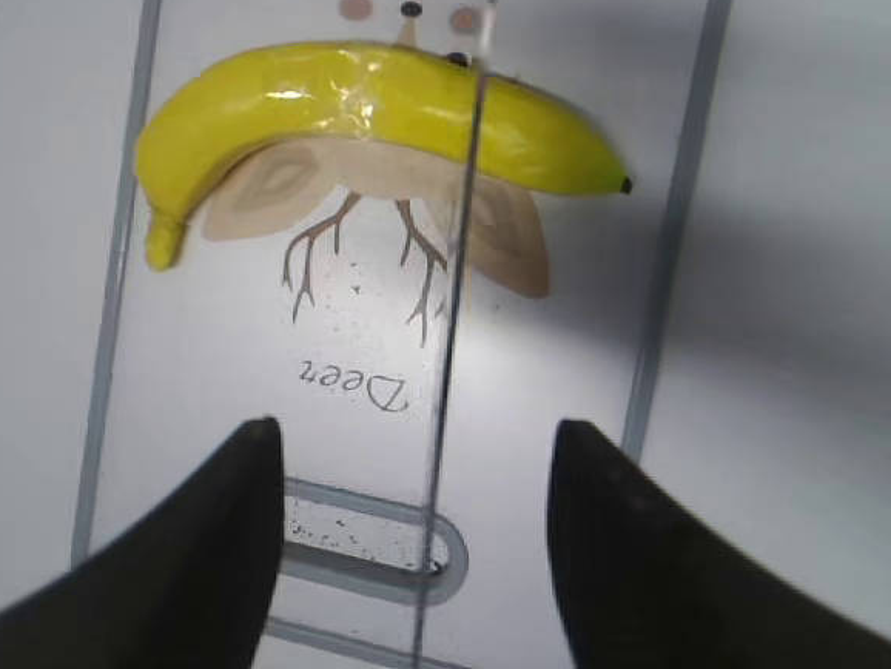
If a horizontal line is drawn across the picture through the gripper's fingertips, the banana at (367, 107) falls above it.
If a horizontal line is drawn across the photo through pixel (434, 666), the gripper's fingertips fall above it.
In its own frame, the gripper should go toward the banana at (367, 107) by 1.5 centimeters to the left and 3.6 centimeters up.
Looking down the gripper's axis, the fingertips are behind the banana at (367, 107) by 16.7 centimeters.
